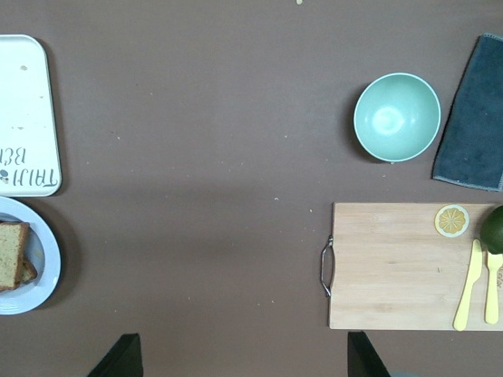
Query: The green bowl: how wide? Reply in plain English.
Result: Roughly 12.9 cm.
Query: Estimate how far from the lens the cutting board is. Reply in plain English.
Result: 62.4 cm, roughly.
